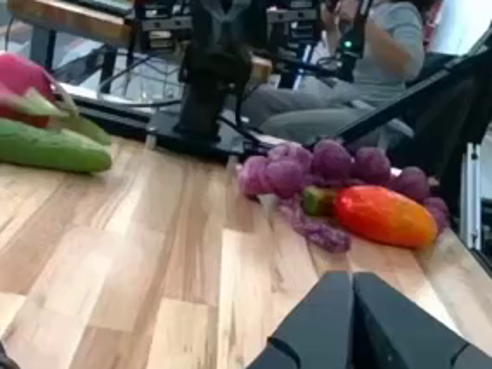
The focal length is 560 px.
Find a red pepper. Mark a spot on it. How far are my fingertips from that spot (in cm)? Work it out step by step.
Where the fingertips would meet: pixel (360, 300), depth ≈ 11.0 cm
Red pepper: pixel (380, 213), depth ≈ 61.5 cm
Ahead = object depth - fingertip depth = 61.5 - 11.0 = 50.5 cm
Right of the fingertips ≈ 6.8 cm
Down from the fingertips ≈ -0.6 cm
Straight-line distance = √(ahead² + right² + down²) = √(50.5² + 6.8² + (-0.6)²) = 51.0 cm
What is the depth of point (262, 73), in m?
0.733
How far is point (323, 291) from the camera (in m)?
0.094
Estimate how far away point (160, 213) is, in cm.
55.4
